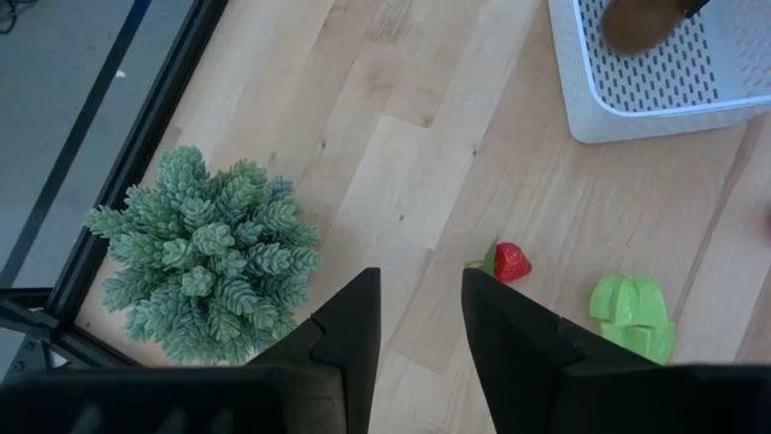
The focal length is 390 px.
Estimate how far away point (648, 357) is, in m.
0.27
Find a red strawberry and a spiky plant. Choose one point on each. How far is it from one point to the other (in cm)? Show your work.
Red strawberry: pixel (512, 264), depth ~ 29.8 cm
Spiky plant: pixel (212, 242), depth ~ 22.6 cm
Offset across the image ~ 19.8 cm
Depth offset = 29.8 - 22.6 = 7.2 cm
Total distance = sqrt(offset across the image**2 + depth offset**2) = sqrt(19.8**2 + 7.2**2) = 21.1 cm
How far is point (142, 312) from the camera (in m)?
0.22
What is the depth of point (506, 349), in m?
0.08
